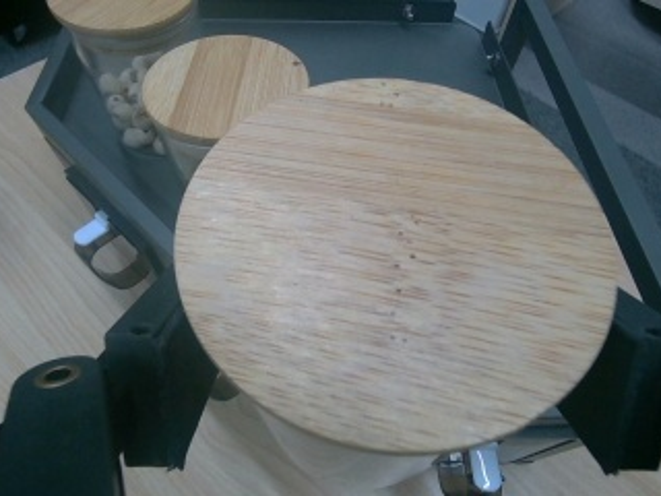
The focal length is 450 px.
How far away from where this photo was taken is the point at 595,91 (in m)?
1.44

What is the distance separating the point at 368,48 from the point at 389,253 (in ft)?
0.97

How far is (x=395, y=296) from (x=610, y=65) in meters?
1.85

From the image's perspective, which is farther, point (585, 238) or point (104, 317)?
point (104, 317)

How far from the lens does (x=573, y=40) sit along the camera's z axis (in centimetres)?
159.0

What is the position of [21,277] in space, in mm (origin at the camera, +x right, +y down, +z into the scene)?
(-231, 22, 335)

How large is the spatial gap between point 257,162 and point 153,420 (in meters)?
0.04

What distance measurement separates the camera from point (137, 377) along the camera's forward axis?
66mm

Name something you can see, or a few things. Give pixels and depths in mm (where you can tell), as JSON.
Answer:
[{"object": "round wooden lid", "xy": [395, 265], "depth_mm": 57}, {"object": "dark grey tray", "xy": [571, 133]}]

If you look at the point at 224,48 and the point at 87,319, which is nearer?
the point at 224,48

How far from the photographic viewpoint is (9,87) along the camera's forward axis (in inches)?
17.66

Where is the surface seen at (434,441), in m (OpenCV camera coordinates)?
(0.011, 0.020, 0.047)

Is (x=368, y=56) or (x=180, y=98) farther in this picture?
(x=368, y=56)

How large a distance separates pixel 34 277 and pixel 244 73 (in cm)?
26.3

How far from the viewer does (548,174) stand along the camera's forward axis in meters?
0.07

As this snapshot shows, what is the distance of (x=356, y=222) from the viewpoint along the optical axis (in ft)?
0.20

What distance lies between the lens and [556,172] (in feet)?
0.21

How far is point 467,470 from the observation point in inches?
7.57
